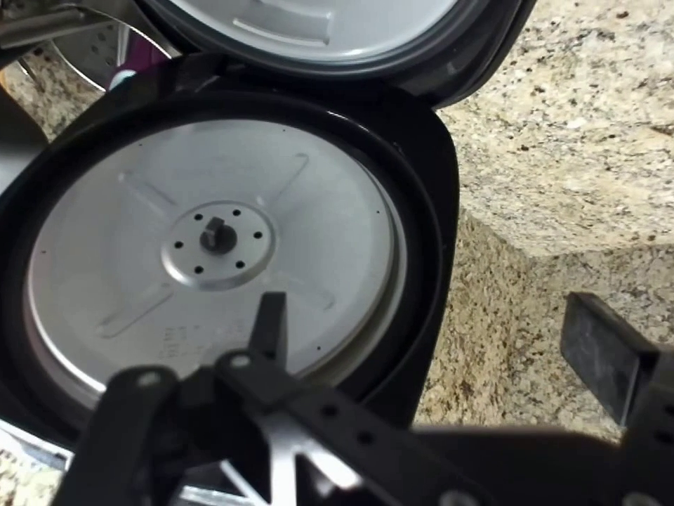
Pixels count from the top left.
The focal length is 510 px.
[request] Say which is nearer to the lens: the stone backsplash near (611, 139) or the spot at (673, 41).
[reply] Looking at the stone backsplash near (611, 139) and the spot at (673, 41), what sits nearer the lens is the spot at (673, 41).
[request] Camera distance of the spot at (144, 58)?
[reply] The camera is separated from the spot at (144, 58) by 399 millimetres.
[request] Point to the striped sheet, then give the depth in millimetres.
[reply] The camera can't see the striped sheet from here.
[request] Can the camera see the lid right now? Write 1 for yes and 0 for no.
[reply] 1
[request] The spot at (177, 226) — depth?
[reply] Measured from the camera, the spot at (177, 226) is 260 millimetres away.
